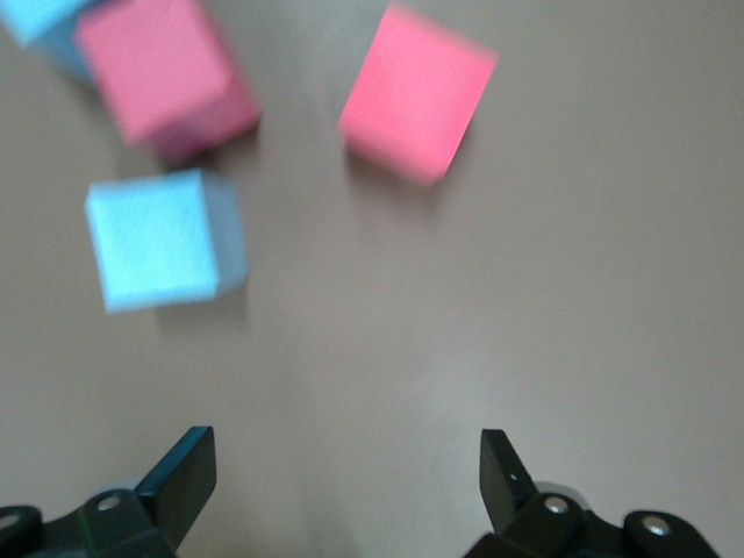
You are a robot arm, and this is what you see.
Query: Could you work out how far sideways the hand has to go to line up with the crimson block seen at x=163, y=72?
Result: 9.7 centimeters to the left
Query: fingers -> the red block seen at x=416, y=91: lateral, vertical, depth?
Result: 3.1 centimeters to the right, then 15.4 centimeters up, then 7.6 centimeters forward
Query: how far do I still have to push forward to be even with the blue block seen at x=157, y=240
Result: 7.5 centimeters
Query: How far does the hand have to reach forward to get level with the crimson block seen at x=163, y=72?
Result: 7.5 centimeters
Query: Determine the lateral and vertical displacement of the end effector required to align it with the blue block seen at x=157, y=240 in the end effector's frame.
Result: 10.3 centimeters to the left, then 7.9 centimeters up
